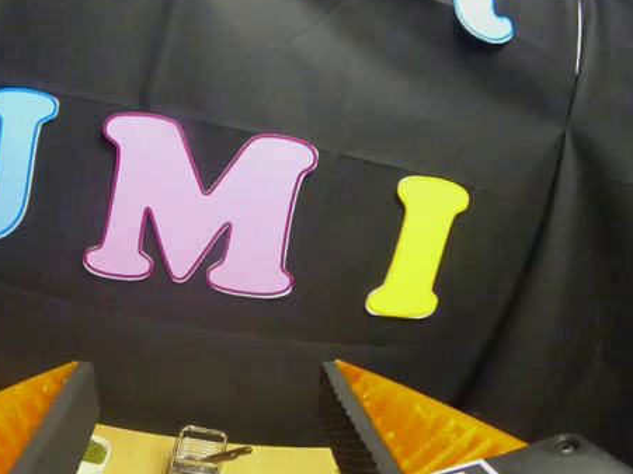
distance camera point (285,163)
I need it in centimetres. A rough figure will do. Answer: Roughly 73 centimetres.
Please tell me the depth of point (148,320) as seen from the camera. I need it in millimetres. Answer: That's 714 millimetres.
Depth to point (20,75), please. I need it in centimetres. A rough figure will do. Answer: Approximately 60 centimetres.
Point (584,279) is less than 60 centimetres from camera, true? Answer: no
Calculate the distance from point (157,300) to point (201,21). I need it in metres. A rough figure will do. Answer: Around 0.54 metres, point to point.
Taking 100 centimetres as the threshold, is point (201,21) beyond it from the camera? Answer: no
